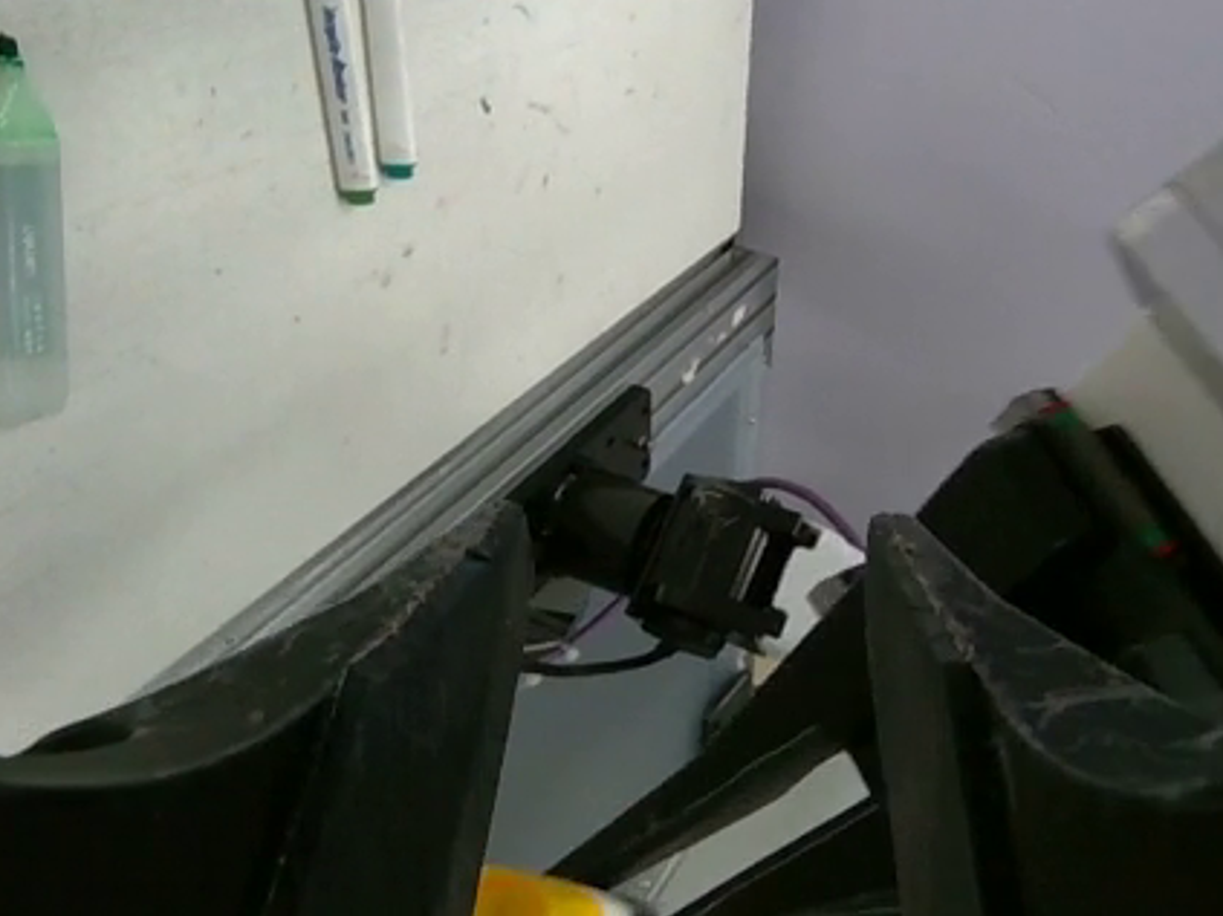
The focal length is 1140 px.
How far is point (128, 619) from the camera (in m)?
0.381
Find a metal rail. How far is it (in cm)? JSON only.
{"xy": [524, 437], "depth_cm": 59.3}
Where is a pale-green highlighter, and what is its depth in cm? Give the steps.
Location: (13, 238)
Edge pixels: (3, 36), (20, 422)
Apparent size = sqrt((20 - 3)^2 + (422 - 36)^2) = 386 px
Actual size ≈ 10.3 cm
Depth = focal length * actual size / apparent size = 1140 * 10.3 / 386 = 30.4 cm
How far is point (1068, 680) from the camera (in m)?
0.088
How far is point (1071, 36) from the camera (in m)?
0.674
